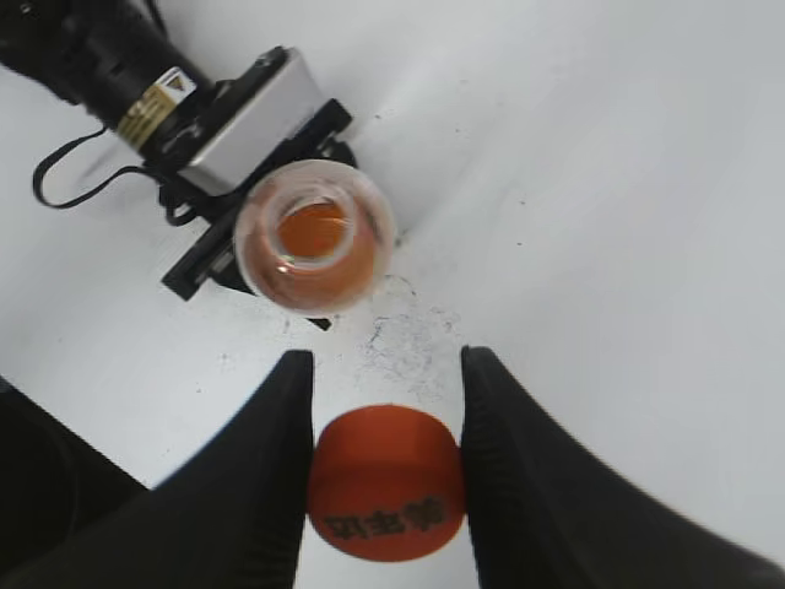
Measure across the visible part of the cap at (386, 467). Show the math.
Physical span ≈ 3.0 cm
Edges: (386, 404), (386, 562)
Apparent span = 562 − 404 = 158 px
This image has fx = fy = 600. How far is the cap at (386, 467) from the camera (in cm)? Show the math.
Depth = focal length × physical span ÷ apparent span = 600 × 3.0 ÷ 158 = 11.4 cm
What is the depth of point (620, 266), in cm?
41.8
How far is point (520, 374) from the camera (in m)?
0.41
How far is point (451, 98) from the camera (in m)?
0.41
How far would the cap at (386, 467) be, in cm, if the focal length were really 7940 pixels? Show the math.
Depth = focal length × physical span ÷ apparent span = 7940 × 3.0 ÷ 158 = 150.8 cm
